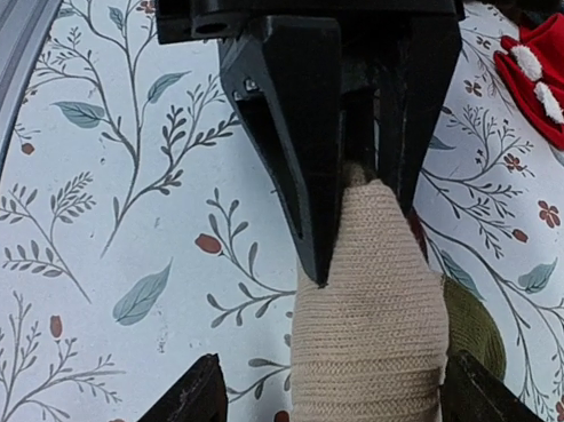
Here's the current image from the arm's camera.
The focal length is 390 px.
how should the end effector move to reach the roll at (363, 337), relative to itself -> Right: 0.7 centimeters, then up: 0.9 centimeters, then forward: 0.5 centimeters
